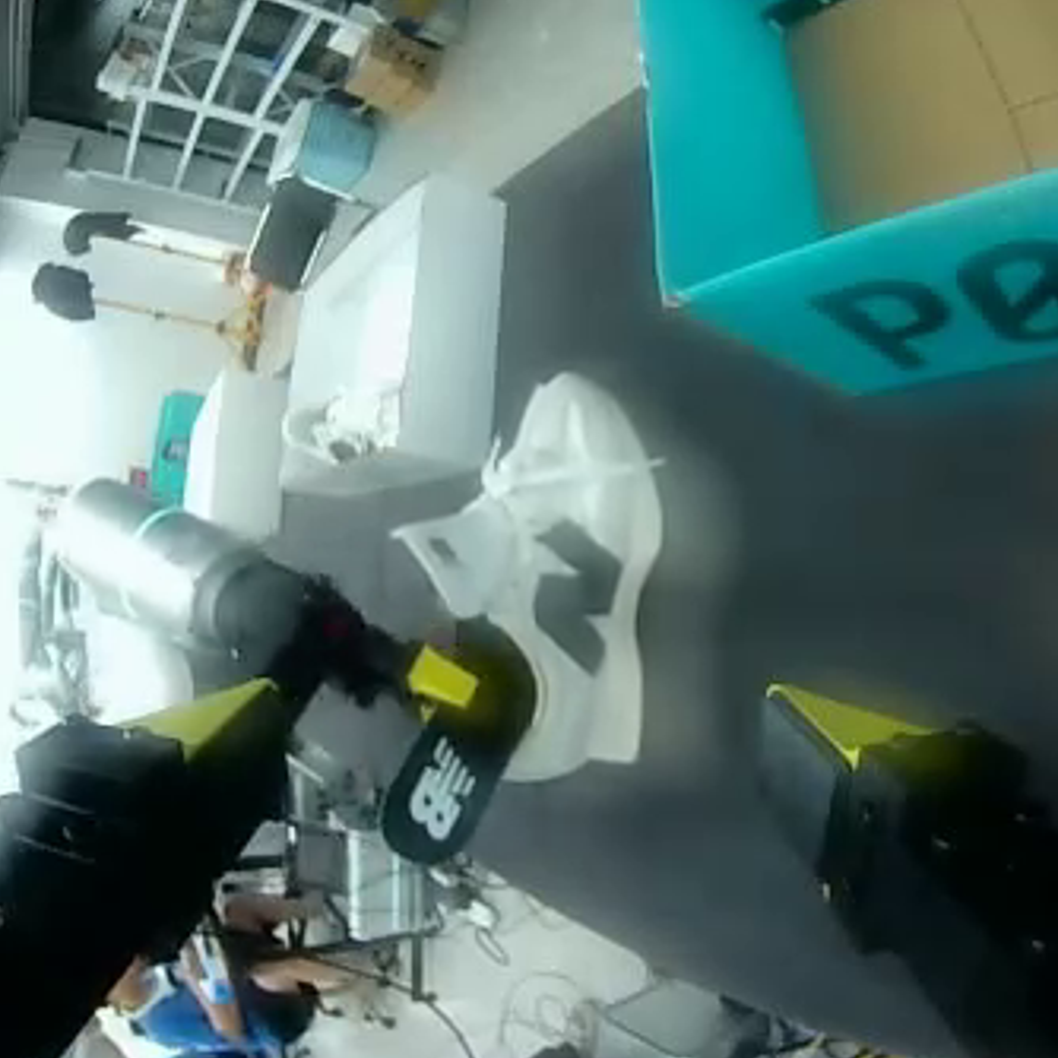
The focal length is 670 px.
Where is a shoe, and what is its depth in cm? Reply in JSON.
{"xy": [546, 555], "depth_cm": 42.2}
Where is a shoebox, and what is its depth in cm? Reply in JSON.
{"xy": [394, 74], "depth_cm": 285.6}
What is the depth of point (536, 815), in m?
0.50
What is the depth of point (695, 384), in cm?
44.2
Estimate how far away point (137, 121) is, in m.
3.46
